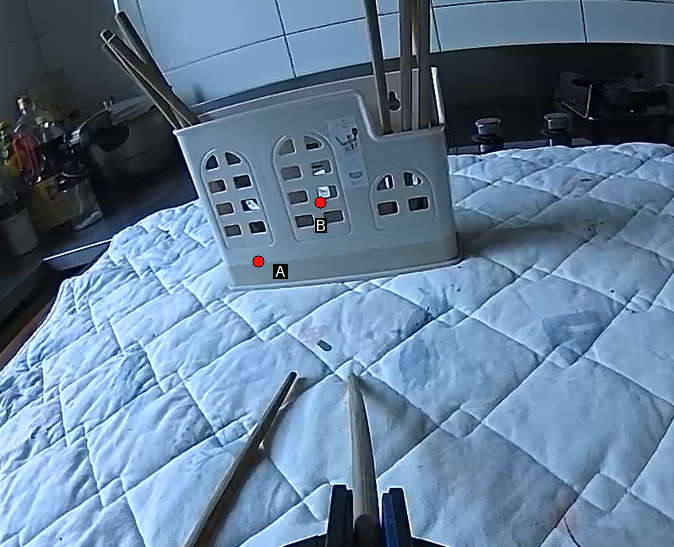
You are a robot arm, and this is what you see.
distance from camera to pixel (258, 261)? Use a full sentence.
Along the camera's viewing axis, pixel (258, 261) is 415 mm out.
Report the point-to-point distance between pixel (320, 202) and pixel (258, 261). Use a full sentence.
The distance separating pixel (320, 202) and pixel (258, 261) is roughly 76 mm.
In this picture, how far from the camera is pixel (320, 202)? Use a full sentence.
Pixel (320, 202) lies at roughly 377 mm from the camera.
